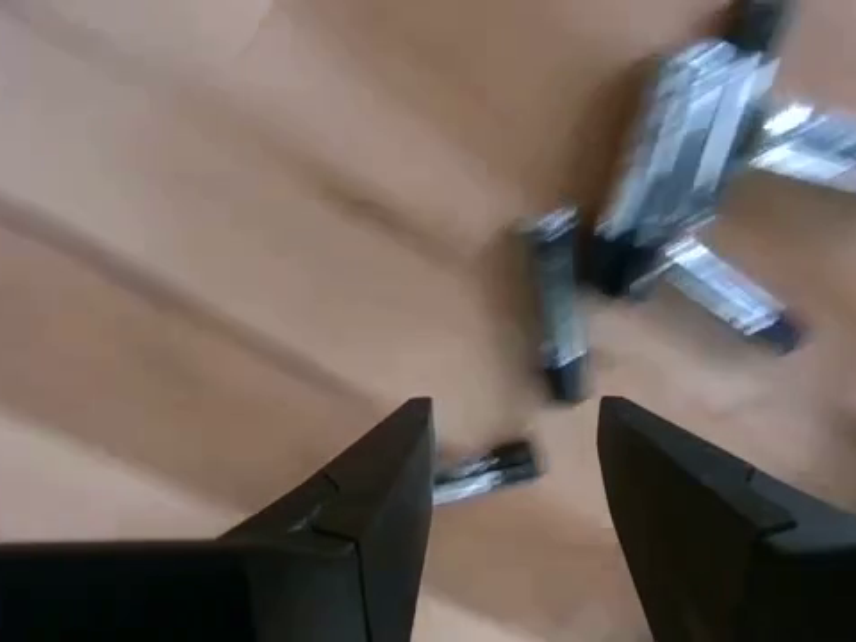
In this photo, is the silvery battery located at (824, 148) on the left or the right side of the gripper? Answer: right
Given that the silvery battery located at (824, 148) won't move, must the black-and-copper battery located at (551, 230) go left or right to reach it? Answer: right
